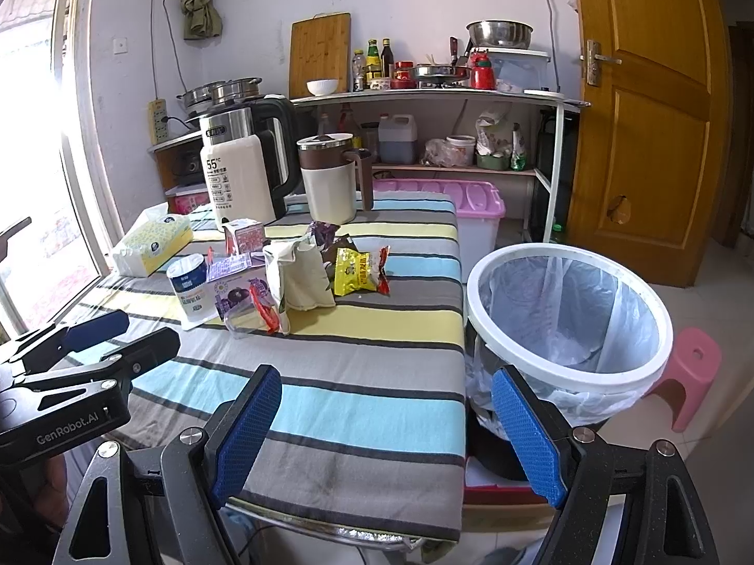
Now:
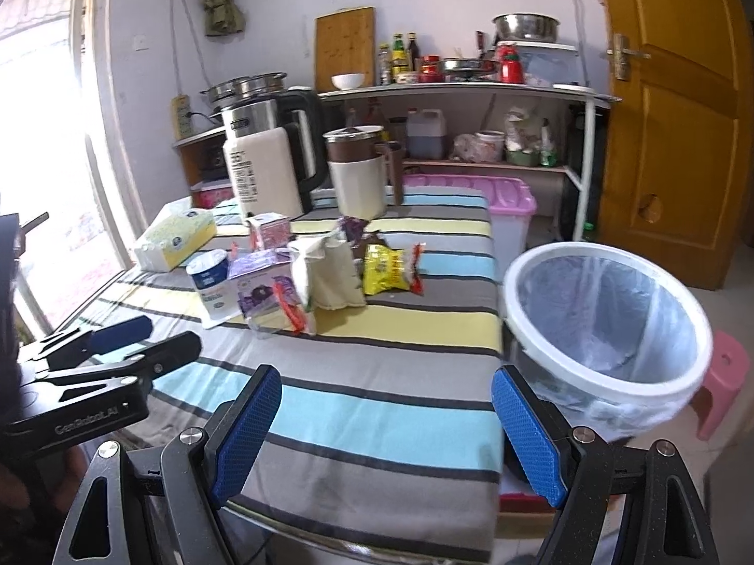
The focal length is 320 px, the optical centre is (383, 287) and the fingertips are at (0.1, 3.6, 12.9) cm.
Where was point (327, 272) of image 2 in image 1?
[298, 275]
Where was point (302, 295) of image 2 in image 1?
[275, 297]
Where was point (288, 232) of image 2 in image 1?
[261, 237]
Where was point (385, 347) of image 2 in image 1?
[354, 343]
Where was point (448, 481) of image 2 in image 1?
[415, 465]
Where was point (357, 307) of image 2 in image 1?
[327, 307]
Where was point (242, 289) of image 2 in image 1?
[219, 292]
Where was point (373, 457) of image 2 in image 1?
[345, 444]
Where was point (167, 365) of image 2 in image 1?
[145, 364]
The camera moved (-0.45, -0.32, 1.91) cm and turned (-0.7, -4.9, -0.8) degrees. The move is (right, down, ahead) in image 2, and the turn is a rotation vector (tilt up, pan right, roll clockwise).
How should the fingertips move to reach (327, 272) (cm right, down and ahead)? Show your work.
In image 1: (298, 275)
Lens distortion: small
Without the rotation = (298, 275) rotated by (0.7, 4.9, 0.8) degrees = (327, 270)
Shift in y = 270 − 272 = -2 px, too small to triangulate
Estimated depth ≈ 25.8 cm
Right of the camera = (x − centre x) × depth ÷ focal length = (327 − 383) × 25.8 ÷ 320 = -4.5 cm
Down from the camera = (y − centre y) × depth ÷ focal length = (272 − 287) × 25.8 ÷ 320 = -1.2 cm
From the fingertips = (right, down, depth) − fingertips = (-4.5, -1.2, 25.8) − (0.1, 3.6, 12.9) = (-4.6, -4.8, 12.9) cm
Between the fingers? no
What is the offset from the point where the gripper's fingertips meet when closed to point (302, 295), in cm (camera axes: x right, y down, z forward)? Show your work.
In image 1: (275, 297)
Lens distortion: small
Without the rotation = (275, 297) rotated by (0.7, 4.9, 0.8) degrees = (305, 292)
Shift in x = 305 − 302 = 3 px, too small to triangulate
Estimated depth ≈ 25.4 cm
Right of the camera ≈ -6.6 cm
Down from the camera ≈ 0.7 cm
From the fingertips = (right, down, depth) − fingertips = (-6.6, 0.7, 25.4) − (0.1, 3.6, 12.9) = (-6.7, -2.9, 12.5) cm
Between the fingers? no
